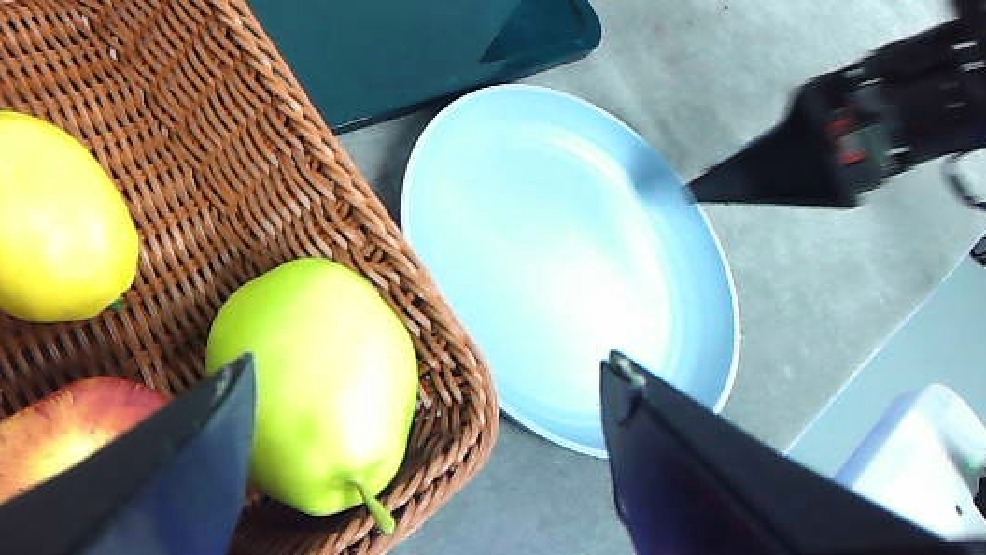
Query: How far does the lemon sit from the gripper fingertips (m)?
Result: 0.191 m
